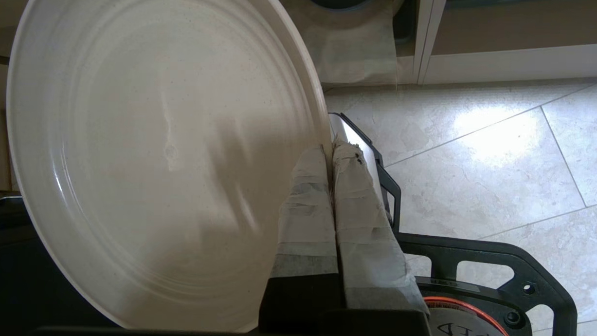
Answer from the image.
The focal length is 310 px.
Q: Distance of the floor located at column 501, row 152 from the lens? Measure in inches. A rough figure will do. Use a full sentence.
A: From the lens, the floor located at column 501, row 152 is about 38 in away.
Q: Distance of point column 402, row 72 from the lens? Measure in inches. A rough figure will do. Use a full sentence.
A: From the lens, point column 402, row 72 is about 32 in away.
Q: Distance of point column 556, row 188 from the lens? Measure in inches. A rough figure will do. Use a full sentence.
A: From the lens, point column 556, row 188 is about 36 in away.
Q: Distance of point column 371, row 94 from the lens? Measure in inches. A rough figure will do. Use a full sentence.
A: From the lens, point column 371, row 94 is about 42 in away.
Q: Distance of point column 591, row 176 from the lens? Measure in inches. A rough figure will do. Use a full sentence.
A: From the lens, point column 591, row 176 is about 35 in away.
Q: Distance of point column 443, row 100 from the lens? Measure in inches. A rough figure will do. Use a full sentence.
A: From the lens, point column 443, row 100 is about 39 in away.
